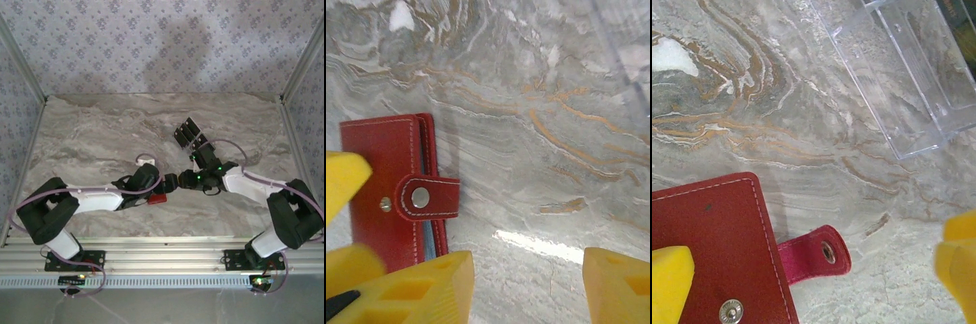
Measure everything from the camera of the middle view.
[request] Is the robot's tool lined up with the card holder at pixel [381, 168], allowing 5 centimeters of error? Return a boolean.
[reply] false
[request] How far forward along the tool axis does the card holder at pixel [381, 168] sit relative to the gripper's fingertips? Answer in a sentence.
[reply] Along the tool axis, the card holder at pixel [381, 168] sits beyond the tool tip by 73 millimeters.
